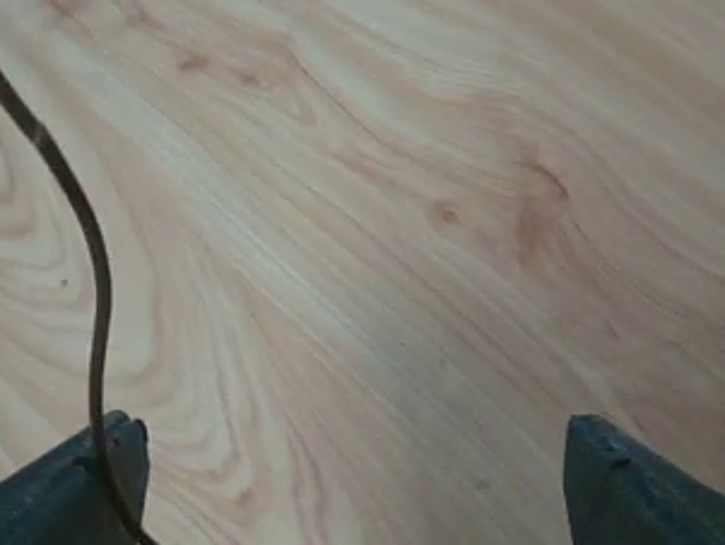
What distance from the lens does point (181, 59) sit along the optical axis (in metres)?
0.264

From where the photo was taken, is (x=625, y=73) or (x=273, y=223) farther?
(x=273, y=223)

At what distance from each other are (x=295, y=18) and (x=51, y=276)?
0.094m

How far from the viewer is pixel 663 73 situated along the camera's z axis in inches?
7.69

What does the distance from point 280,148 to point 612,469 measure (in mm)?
134

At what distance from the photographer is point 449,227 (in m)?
0.202

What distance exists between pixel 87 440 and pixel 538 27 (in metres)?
0.139

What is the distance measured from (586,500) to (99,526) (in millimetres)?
70

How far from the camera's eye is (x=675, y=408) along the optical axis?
6.50 inches

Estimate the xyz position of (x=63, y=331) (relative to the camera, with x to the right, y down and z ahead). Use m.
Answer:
(-0.077, 0.015, 0.239)

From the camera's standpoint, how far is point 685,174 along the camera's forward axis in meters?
0.184

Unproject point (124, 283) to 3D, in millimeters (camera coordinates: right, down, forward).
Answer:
(-60, 3, 237)

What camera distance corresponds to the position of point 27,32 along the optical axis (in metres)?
0.302

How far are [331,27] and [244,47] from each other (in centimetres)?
2.6

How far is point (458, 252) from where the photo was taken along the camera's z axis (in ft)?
0.651

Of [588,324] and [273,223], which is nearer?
[588,324]

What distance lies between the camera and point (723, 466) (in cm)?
15.8

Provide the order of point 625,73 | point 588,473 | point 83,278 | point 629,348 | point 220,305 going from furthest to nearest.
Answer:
point 83,278 → point 220,305 → point 625,73 → point 629,348 → point 588,473

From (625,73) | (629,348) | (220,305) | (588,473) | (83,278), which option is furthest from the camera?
(83,278)

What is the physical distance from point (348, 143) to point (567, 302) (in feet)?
0.230

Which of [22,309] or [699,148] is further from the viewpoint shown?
[22,309]

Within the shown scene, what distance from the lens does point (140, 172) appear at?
251 mm

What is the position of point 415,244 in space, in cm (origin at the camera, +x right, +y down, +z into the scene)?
(1.1, -0.6, 20.4)
